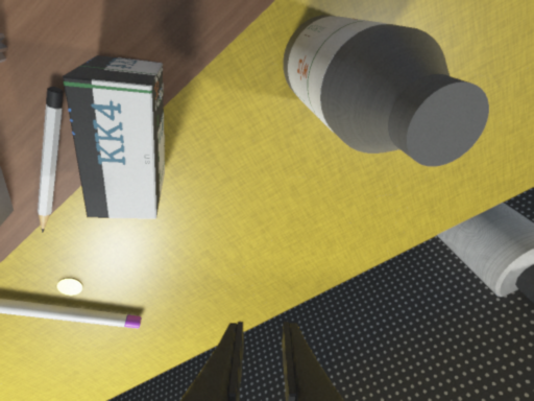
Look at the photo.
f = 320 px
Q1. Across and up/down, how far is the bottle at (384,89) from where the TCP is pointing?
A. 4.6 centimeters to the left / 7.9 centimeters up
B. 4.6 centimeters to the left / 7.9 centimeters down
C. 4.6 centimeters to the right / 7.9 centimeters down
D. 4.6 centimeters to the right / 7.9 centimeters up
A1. D

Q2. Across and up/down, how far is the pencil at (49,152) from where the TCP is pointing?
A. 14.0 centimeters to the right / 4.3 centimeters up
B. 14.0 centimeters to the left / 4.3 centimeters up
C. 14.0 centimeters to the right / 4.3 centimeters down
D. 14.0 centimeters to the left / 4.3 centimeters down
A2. B

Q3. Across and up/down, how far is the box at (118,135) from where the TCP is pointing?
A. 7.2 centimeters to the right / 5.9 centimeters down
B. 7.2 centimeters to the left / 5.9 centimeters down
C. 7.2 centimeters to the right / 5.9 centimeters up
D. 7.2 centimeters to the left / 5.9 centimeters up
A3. D

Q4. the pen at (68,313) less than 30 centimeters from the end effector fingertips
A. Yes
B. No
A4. A

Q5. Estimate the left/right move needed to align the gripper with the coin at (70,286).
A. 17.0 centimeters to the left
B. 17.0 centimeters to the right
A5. A

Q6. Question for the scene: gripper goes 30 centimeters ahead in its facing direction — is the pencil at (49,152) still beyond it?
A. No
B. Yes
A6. A

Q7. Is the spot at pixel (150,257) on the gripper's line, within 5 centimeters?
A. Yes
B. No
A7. B

